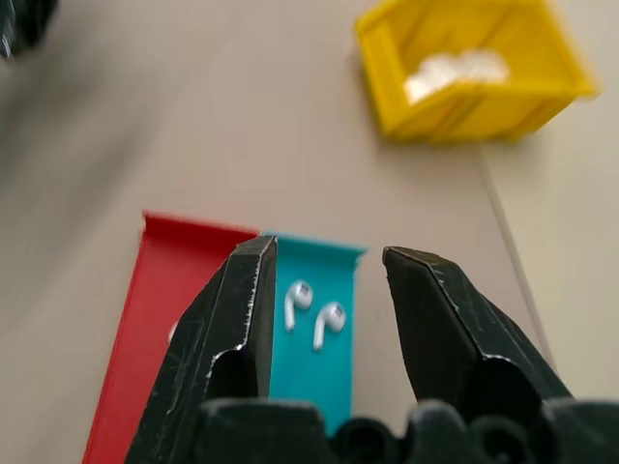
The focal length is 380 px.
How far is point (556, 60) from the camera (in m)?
0.338
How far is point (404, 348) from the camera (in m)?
0.089
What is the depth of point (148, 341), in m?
0.221
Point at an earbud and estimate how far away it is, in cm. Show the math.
Location: (332, 316)
Edge pixels: (316, 349), (339, 304)
Size in the image = √((339 − 316)² + (349 − 304)²) = 51 px
Physical size ≈ 3.2 cm
Depth = focal length × physical size / size in the image = 380 × 3.2 / 51 = 23.8 cm
